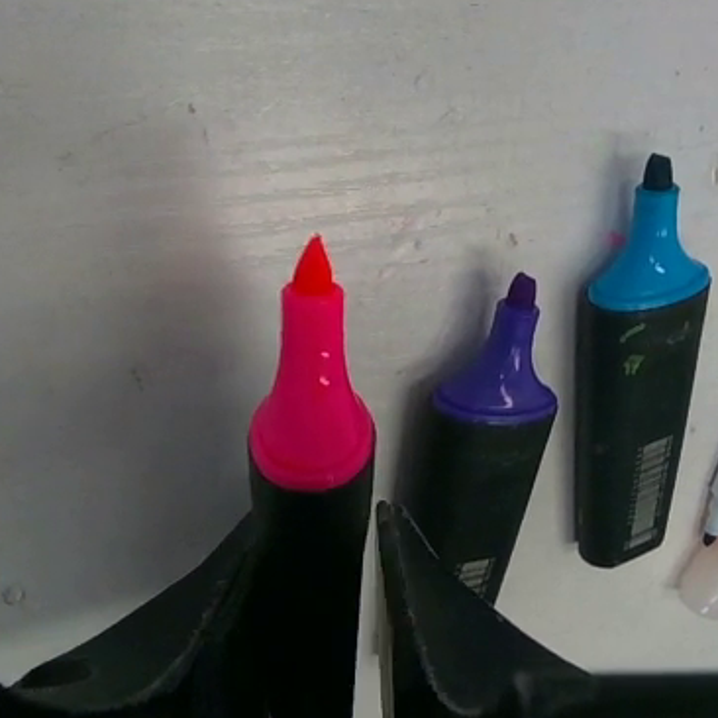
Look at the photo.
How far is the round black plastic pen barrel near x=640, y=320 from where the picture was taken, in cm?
14.8cm.
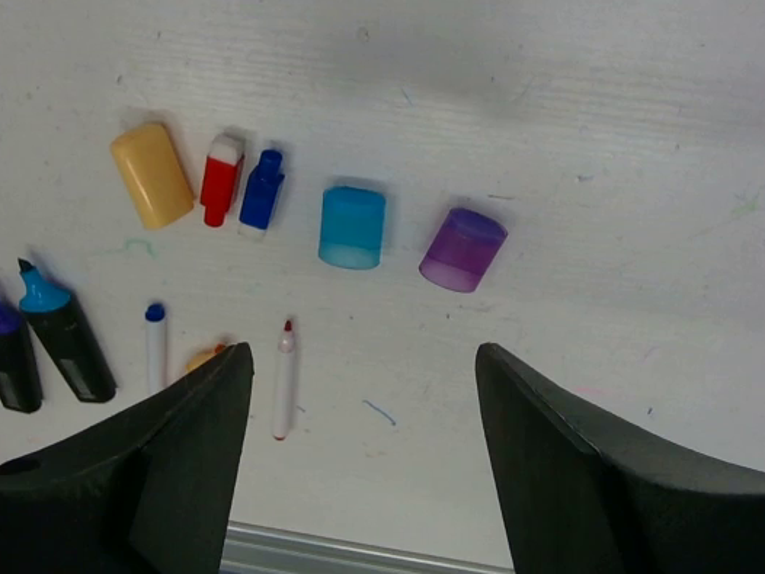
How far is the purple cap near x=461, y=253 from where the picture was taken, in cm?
23.0cm.
